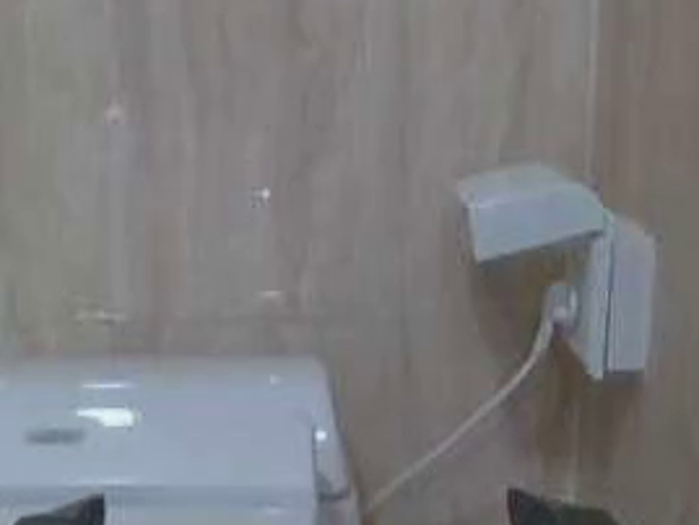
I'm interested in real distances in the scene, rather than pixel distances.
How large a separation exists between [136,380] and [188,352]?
17.1 centimetres

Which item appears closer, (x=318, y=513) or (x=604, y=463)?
(x=318, y=513)

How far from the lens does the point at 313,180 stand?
2.780ft

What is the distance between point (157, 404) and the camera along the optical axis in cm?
64.6

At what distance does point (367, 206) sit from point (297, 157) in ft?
0.263

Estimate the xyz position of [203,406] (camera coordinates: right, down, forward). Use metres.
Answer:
(-0.115, 0.084, 0.651)

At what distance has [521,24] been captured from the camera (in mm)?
845

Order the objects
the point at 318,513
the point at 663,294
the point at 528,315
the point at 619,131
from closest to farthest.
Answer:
the point at 318,513 → the point at 663,294 → the point at 619,131 → the point at 528,315

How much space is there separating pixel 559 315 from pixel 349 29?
28.5 cm

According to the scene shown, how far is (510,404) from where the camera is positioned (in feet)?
2.918

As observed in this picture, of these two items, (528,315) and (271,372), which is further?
(528,315)

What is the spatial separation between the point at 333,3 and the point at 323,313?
0.232m

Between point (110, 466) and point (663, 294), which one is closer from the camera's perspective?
point (110, 466)

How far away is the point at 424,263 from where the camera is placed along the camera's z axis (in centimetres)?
87.0

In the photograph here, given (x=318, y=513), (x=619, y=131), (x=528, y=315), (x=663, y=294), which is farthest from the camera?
(x=528, y=315)

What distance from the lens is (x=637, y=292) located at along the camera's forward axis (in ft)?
2.411

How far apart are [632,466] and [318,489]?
0.342m

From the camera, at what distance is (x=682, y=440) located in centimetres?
69.1

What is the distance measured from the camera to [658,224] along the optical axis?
72.6cm

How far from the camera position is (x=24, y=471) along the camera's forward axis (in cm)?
56.5

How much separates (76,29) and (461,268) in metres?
0.422

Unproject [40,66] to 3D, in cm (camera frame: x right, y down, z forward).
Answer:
(-30.3, -14.4, 80.1)

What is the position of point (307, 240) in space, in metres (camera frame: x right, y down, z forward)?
(-0.044, -0.018, 0.855)
